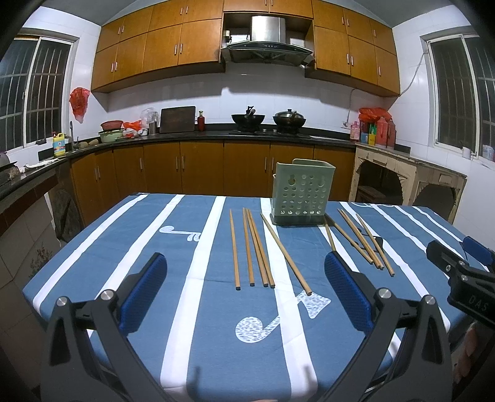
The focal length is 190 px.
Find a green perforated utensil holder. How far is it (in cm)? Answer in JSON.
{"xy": [303, 182], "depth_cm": 39.1}
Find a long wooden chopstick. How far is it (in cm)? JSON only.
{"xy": [234, 247], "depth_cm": 33.8}
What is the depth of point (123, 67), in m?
1.32
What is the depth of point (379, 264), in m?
0.27
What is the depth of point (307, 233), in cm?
39.7
